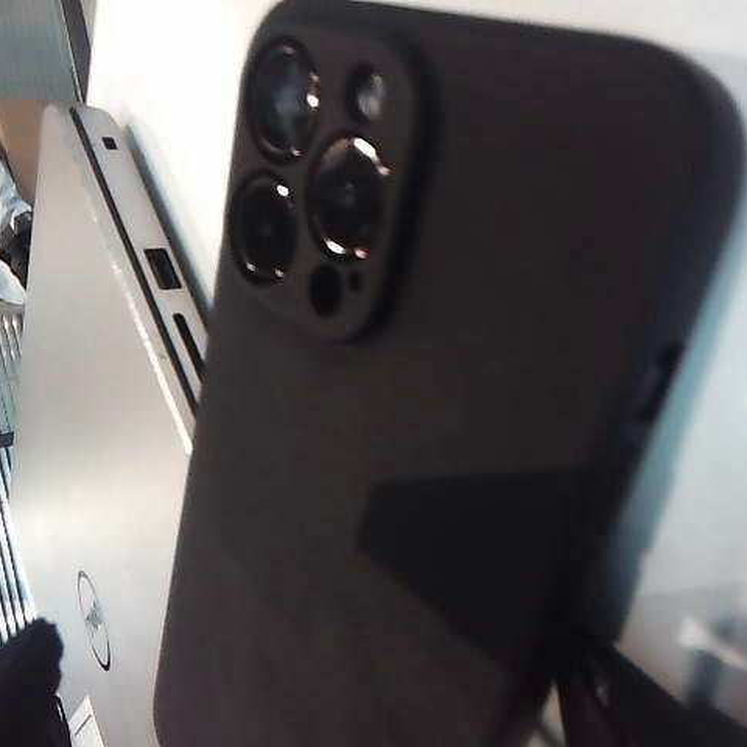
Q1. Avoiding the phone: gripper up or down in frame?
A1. down

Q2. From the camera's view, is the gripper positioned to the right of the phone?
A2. No

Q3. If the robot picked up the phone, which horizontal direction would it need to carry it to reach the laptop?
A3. left

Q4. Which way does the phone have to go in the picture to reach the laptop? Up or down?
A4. down

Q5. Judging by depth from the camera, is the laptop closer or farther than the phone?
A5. farther

